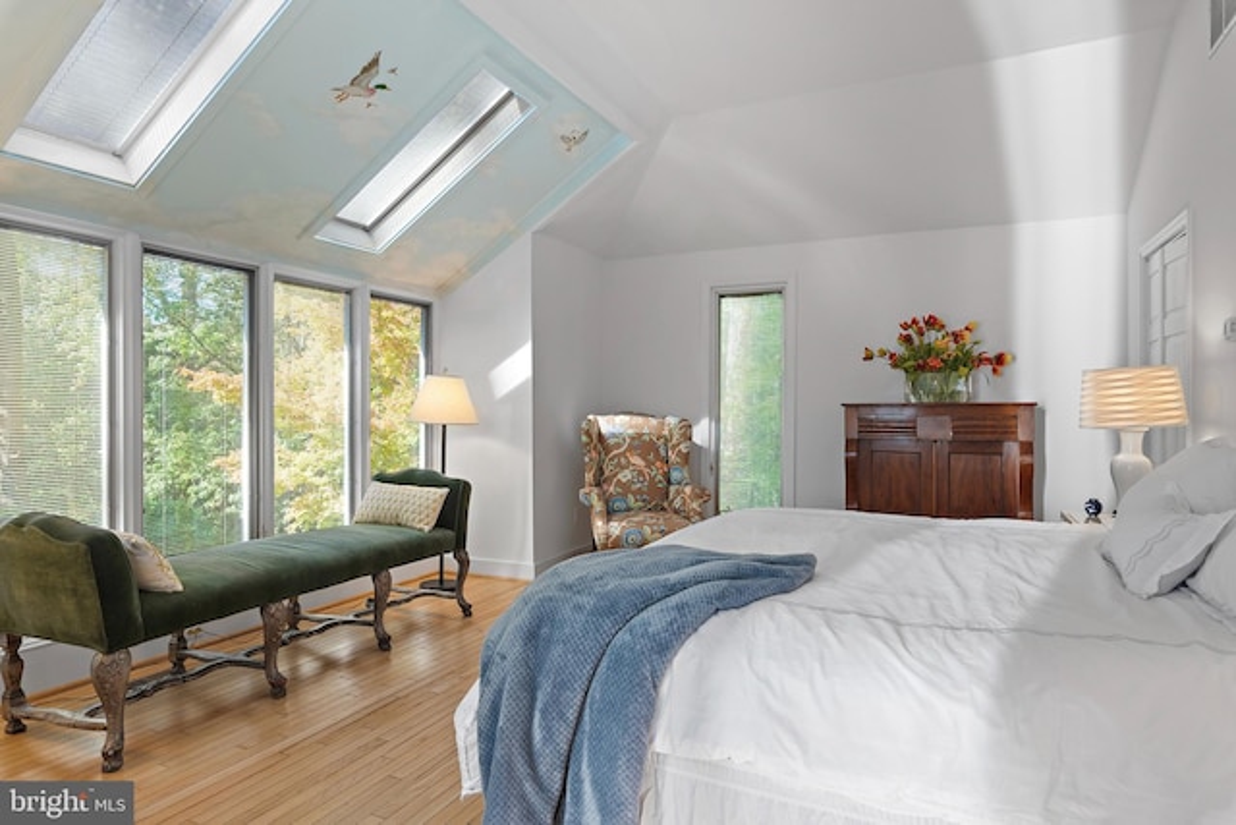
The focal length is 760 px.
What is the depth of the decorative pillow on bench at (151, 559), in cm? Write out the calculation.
Endpoints: (115, 533), (182, 591)
Physical size ≈ 30.9 cm
Apparent size = √((182 - 115)² + (591 - 533)²) = 89 px
Depth = focal length · physical size / apparent size = 760 · 30.9 / 89 = 263.9 cm
